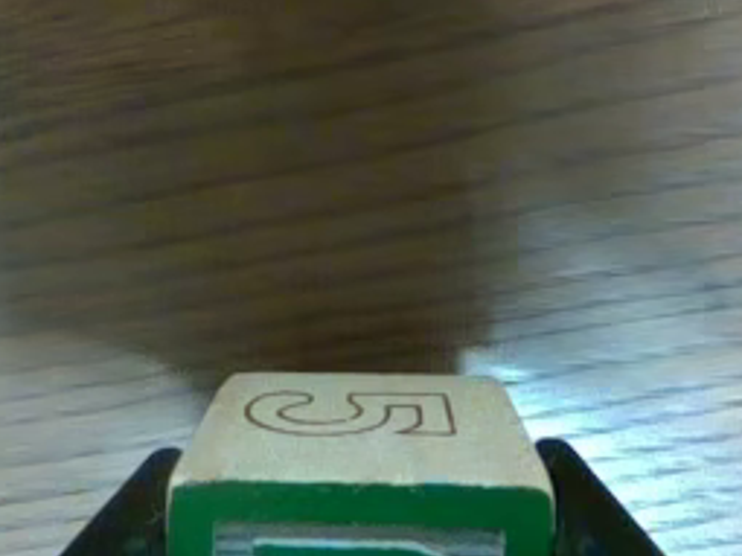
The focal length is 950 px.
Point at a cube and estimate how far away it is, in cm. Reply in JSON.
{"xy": [362, 487], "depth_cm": 7.1}
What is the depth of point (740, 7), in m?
0.105
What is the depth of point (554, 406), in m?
0.115
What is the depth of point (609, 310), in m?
0.112
